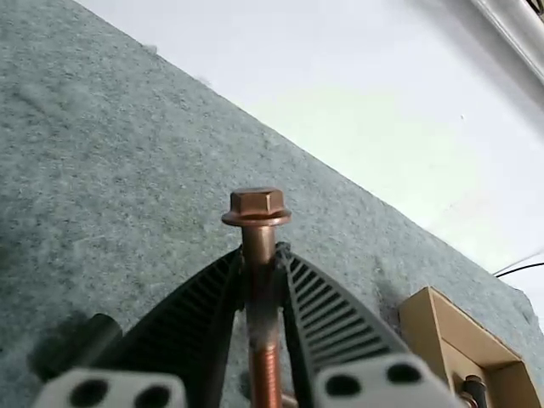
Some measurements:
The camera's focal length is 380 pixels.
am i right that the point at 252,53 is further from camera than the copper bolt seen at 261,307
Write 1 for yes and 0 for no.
1

